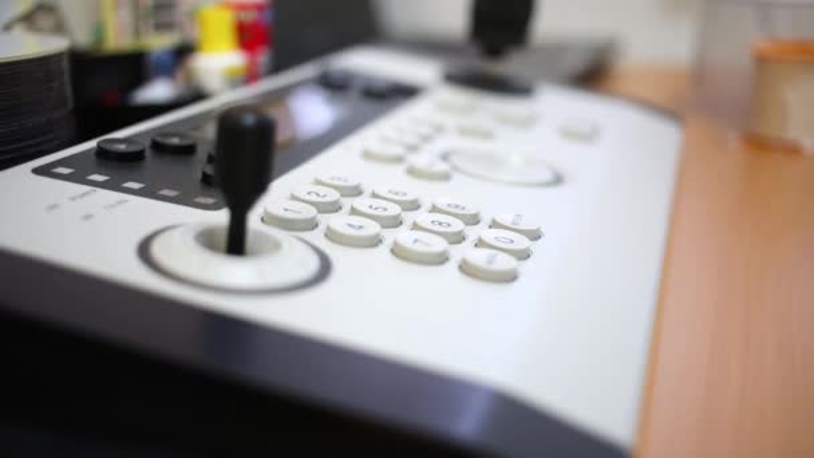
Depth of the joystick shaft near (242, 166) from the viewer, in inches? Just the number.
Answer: 12.7
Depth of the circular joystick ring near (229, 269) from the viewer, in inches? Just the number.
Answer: 13.1
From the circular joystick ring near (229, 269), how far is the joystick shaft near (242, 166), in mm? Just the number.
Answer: 29
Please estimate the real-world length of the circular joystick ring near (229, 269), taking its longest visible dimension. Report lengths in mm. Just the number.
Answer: 50
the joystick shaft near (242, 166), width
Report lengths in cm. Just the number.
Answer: 1.4
